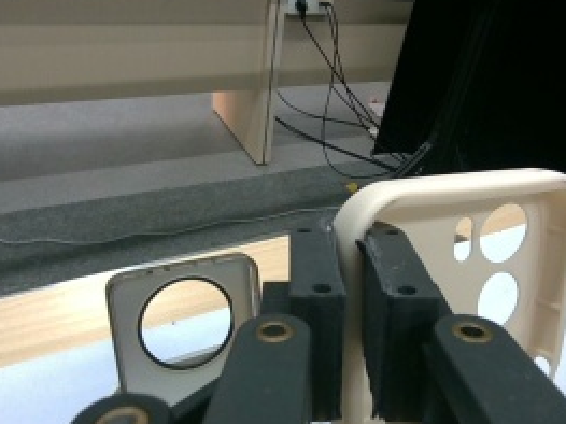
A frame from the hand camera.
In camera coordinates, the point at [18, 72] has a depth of 142 centimeters.
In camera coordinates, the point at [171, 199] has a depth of 170 centimeters.
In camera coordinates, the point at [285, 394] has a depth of 6 centimeters.
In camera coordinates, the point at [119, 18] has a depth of 144 centimeters.
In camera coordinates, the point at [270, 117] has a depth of 183 centimeters.
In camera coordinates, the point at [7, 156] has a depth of 185 centimeters.
